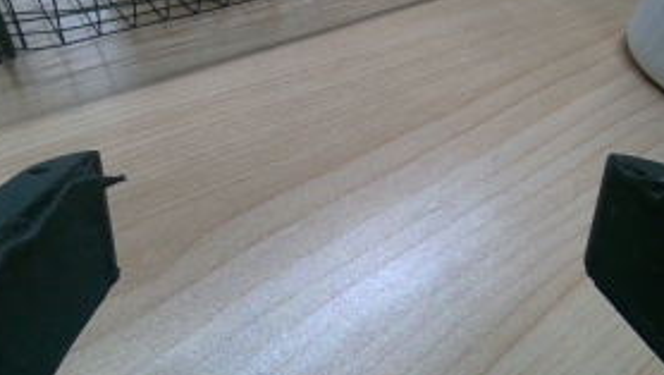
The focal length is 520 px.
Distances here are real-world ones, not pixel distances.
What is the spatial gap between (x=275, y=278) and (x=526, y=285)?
0.243 ft

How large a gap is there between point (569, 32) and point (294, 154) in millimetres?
158

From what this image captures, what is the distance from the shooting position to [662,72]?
0.737 feet

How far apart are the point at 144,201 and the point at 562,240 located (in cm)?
13.2

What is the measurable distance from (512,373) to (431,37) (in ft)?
0.483

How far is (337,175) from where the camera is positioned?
0.563 ft

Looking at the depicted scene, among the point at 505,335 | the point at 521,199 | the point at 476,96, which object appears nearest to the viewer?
the point at 505,335

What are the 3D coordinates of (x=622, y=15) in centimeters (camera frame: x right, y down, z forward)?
(14.8, -8.8, 26.6)

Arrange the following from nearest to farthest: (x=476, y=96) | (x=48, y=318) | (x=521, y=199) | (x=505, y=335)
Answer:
(x=48, y=318) < (x=505, y=335) < (x=521, y=199) < (x=476, y=96)

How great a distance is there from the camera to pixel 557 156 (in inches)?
7.58

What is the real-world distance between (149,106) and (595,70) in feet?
0.620

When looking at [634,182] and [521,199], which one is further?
[521,199]

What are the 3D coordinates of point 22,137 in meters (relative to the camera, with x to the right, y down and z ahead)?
(-0.100, -0.016, 0.163)

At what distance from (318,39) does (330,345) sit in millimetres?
131

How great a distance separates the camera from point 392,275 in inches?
5.95

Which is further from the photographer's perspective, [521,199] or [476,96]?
[476,96]

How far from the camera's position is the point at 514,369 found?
138mm

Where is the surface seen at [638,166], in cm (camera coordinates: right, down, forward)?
(5.0, -0.4, 8.6)

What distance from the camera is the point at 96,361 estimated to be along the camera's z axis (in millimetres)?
124

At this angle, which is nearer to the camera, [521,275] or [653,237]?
[653,237]

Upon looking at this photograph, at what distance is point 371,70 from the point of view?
0.209 m

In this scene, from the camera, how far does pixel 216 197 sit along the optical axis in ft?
0.523

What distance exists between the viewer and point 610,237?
9.1 cm
